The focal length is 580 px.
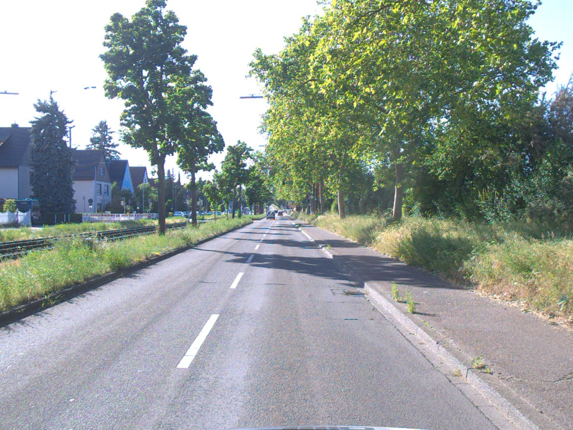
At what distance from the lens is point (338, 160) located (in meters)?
41.2

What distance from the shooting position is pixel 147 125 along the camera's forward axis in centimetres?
2337

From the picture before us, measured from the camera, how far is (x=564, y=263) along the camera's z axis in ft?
27.3

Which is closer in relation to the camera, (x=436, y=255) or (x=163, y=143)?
(x=436, y=255)

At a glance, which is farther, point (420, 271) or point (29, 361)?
point (420, 271)

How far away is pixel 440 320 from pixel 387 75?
19.8ft

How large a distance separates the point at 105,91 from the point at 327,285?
17370 millimetres

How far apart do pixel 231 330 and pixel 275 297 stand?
2824 millimetres

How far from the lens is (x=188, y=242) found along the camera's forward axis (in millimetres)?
24131

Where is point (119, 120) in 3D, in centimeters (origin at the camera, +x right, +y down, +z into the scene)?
(-679, -365, 2356)

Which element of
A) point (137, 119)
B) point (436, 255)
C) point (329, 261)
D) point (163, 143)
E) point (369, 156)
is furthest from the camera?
point (369, 156)

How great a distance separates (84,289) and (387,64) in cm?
704

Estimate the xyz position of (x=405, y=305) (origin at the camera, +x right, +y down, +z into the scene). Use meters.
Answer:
(1.85, 1.34, 8.95)

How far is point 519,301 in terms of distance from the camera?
8.77m

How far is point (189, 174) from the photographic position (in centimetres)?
3620

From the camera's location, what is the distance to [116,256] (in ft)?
43.1

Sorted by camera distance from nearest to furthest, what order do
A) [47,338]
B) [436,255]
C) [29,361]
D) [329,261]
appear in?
[29,361] < [47,338] < [436,255] < [329,261]

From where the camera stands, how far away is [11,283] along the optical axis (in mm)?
8845

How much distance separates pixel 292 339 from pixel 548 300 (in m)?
3.78

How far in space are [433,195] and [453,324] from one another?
111ft

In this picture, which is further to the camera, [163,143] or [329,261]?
[163,143]

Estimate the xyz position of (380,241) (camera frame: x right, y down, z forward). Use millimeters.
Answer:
(3349, 914, 20638)

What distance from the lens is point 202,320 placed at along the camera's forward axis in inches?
319
